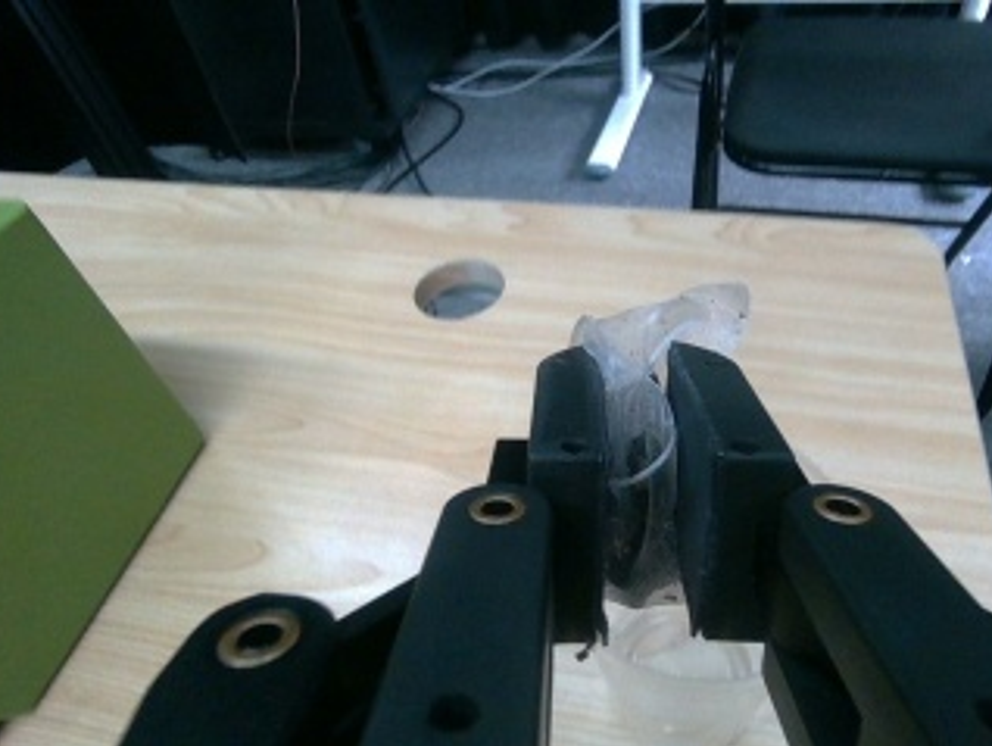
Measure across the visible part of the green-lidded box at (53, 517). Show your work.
Real size ≈ 15.4 cm
Edges: (53, 241), (53, 678)
Size in pixels = 678 - 241 = 437 px
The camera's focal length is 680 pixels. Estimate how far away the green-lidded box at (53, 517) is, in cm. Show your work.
Distance from the camera = focal length · real size / size in pixels = 680 · 15.4 / 437 = 24.0 cm
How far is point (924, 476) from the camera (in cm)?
26.5
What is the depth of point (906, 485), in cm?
26.3
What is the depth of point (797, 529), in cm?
6.9
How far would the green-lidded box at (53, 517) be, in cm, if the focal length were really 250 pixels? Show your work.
Distance from the camera = focal length · real size / size in pixels = 250 · 15.4 / 437 = 8.8 cm
